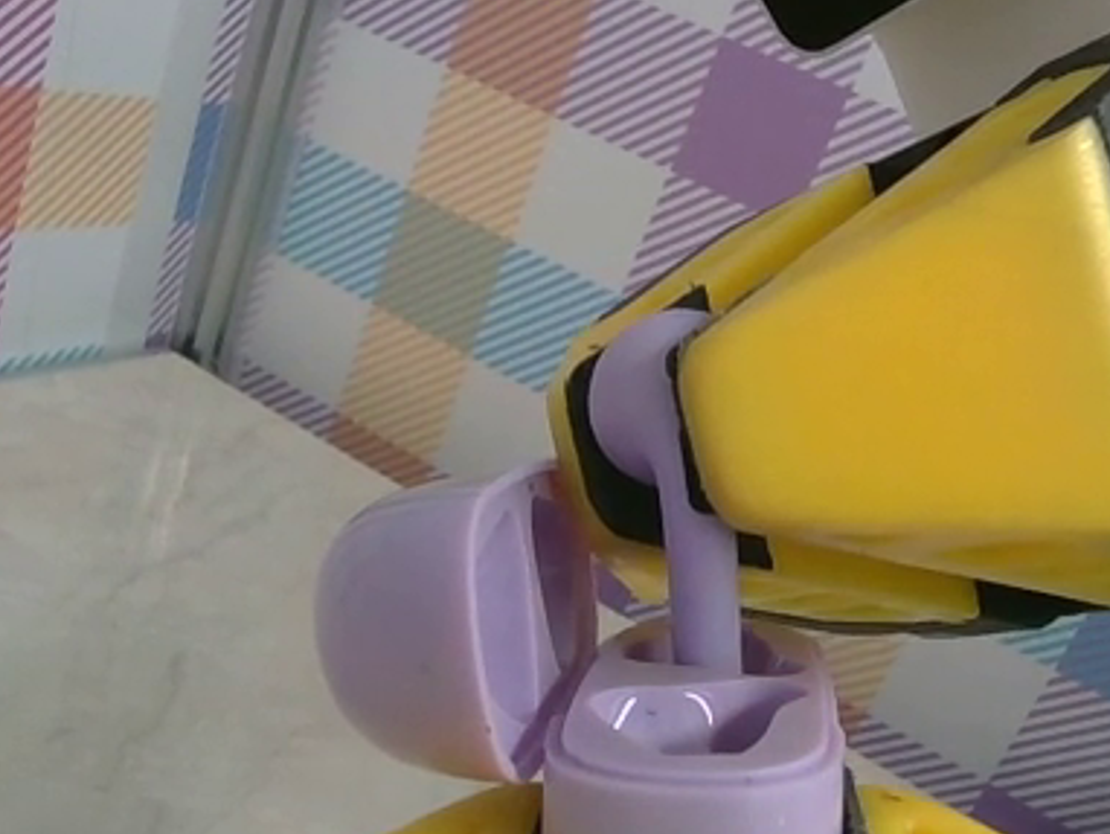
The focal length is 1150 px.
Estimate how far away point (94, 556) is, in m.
0.559
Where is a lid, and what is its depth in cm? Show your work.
Location: (457, 588)
Edge pixels: (431, 486), (489, 780)
Span in pixels = √((489 − 431)² + (780 − 486)²) = 300 px
Physical span ≈ 2.1 cm
Distance = focal length × physical span ÷ span in pixels = 1150 × 2.1 ÷ 300 = 8.1 cm
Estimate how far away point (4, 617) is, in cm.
49.6
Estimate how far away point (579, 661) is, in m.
0.096
